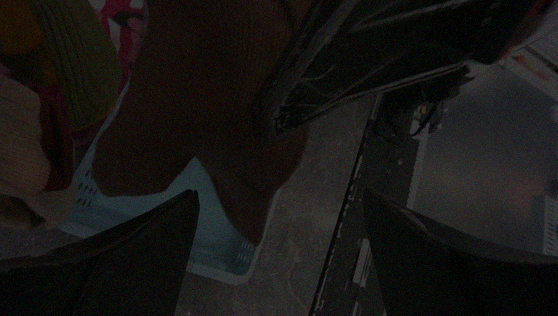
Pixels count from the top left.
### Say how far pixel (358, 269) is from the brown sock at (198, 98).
roughly 437 mm

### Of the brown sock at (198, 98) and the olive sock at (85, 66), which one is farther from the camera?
the olive sock

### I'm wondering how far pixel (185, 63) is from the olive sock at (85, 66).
roughly 266 mm

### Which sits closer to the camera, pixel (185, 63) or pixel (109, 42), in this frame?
pixel (185, 63)

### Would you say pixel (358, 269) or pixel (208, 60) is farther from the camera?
pixel (358, 269)

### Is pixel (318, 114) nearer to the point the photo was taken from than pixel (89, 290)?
no

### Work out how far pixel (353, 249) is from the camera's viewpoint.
roughly 454 mm

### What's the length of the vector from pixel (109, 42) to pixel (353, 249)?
roughly 431 mm

